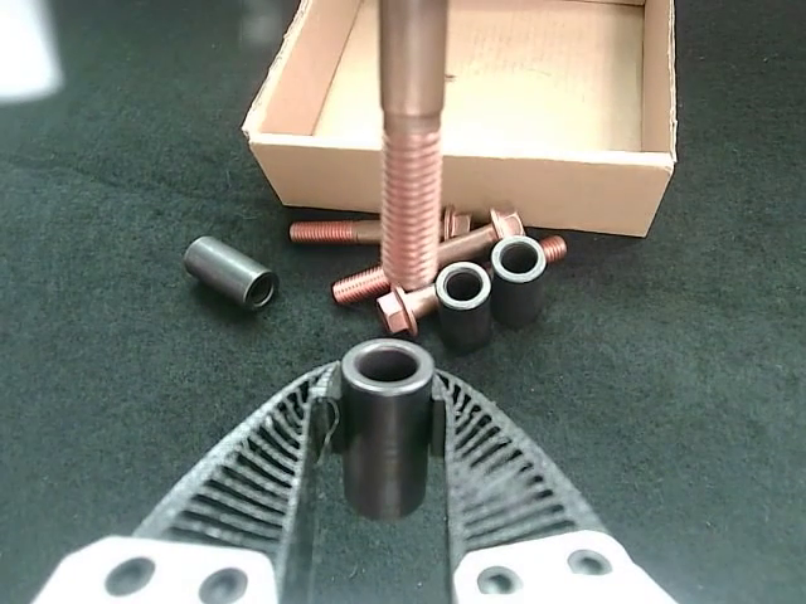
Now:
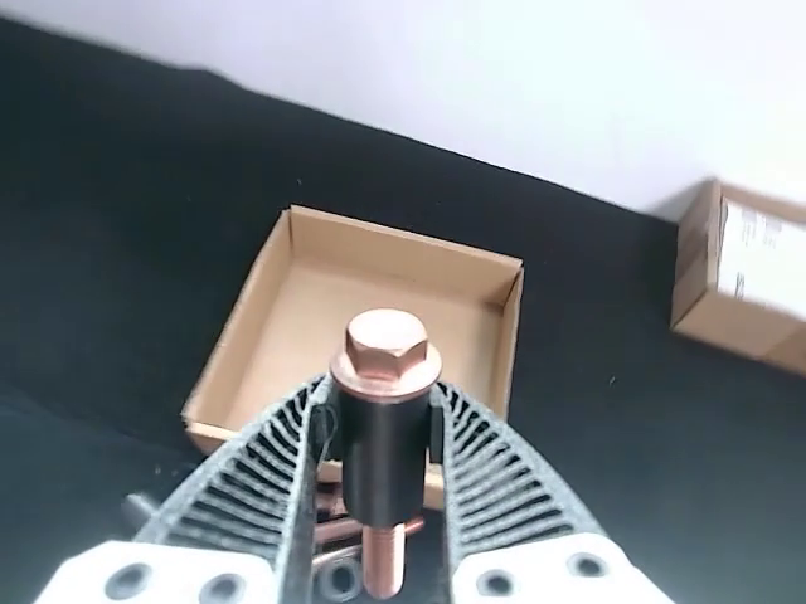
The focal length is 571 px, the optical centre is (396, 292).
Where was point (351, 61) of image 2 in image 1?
out of view
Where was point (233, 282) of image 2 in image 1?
hidden
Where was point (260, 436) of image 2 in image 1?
on the gripper
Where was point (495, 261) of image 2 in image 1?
out of view
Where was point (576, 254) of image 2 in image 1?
out of view
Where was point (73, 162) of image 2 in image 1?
out of view
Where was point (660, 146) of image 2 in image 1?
out of view
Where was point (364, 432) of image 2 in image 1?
on the gripper
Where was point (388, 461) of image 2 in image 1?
moved
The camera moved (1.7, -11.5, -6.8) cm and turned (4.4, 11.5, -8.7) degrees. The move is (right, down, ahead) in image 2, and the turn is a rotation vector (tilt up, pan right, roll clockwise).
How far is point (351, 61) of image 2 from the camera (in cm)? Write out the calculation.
Same point in image 1: out of view, so can't triangulate
Estimated depth ≈ 43.8 cm
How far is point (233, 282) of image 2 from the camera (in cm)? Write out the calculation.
Same point in image 1: hidden, so can't triangulate
Estimated depth ≈ 38.1 cm
